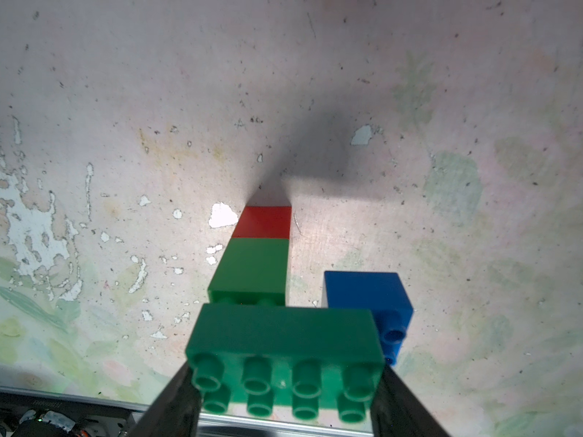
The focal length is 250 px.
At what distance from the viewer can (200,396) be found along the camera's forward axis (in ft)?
0.272

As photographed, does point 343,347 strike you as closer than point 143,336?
Yes

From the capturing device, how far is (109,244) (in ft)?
0.595

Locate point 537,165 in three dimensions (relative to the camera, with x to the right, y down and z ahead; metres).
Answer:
(0.141, -0.029, 0.150)

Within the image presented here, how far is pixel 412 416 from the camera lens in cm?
6.5

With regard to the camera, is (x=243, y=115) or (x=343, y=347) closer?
(x=343, y=347)

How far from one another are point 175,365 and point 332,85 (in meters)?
0.274

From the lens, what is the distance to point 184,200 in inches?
6.46

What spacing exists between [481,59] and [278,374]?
0.532ft

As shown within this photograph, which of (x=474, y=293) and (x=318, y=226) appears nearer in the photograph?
(x=318, y=226)

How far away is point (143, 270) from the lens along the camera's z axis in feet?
0.628

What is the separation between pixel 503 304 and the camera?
7.74 inches

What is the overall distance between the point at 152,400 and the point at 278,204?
282 mm

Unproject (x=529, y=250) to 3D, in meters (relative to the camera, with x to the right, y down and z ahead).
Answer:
(0.161, 0.021, 0.175)

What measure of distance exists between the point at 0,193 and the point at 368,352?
0.253 metres

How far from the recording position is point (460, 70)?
131 mm

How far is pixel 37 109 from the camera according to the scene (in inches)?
5.55

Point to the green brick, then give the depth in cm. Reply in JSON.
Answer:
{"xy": [283, 334], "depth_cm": 7.4}
